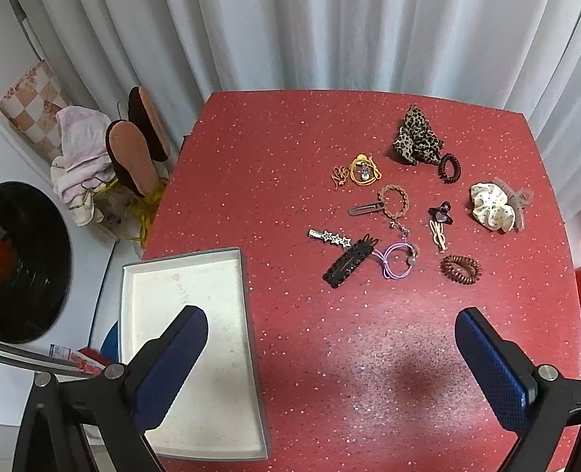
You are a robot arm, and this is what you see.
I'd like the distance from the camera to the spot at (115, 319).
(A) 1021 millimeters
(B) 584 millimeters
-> (A) 1021 millimeters
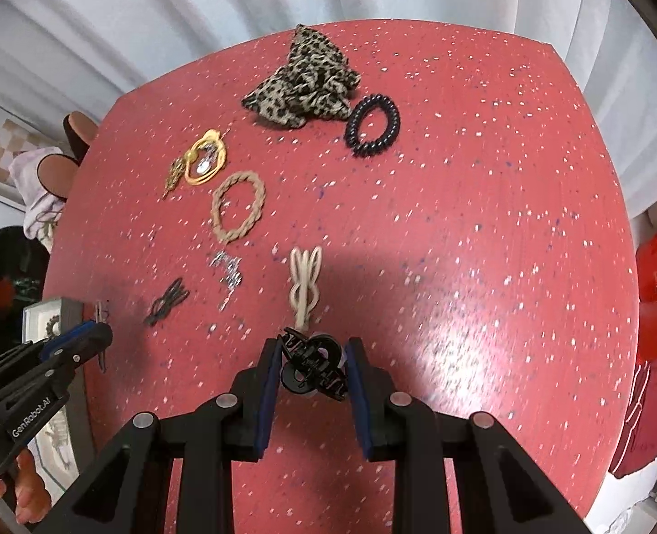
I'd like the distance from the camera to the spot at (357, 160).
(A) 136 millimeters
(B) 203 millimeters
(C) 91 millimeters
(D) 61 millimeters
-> (B) 203 millimeters
